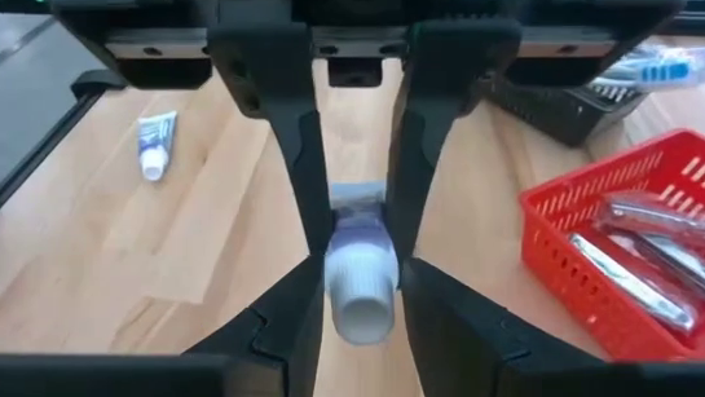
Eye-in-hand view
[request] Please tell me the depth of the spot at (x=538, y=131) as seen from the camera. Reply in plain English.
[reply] Seen from the camera, the spot at (x=538, y=131) lies at a depth of 39cm.
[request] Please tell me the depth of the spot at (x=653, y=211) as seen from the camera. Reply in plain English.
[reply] Seen from the camera, the spot at (x=653, y=211) lies at a depth of 29cm.
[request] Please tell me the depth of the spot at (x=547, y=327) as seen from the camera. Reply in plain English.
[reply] Seen from the camera, the spot at (x=547, y=327) lies at a depth of 26cm.
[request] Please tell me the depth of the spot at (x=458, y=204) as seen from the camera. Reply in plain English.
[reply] Seen from the camera, the spot at (x=458, y=204) lies at a depth of 33cm.
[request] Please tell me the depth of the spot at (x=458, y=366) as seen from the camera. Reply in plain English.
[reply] Seen from the camera, the spot at (x=458, y=366) lies at a depth of 7cm.
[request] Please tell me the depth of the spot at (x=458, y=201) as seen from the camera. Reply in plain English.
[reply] Seen from the camera, the spot at (x=458, y=201) lies at a depth of 33cm.
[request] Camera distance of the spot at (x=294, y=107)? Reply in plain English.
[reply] The camera is separated from the spot at (x=294, y=107) by 12cm.
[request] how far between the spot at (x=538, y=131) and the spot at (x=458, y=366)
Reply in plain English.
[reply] The distance from the spot at (x=538, y=131) to the spot at (x=458, y=366) is 36cm.
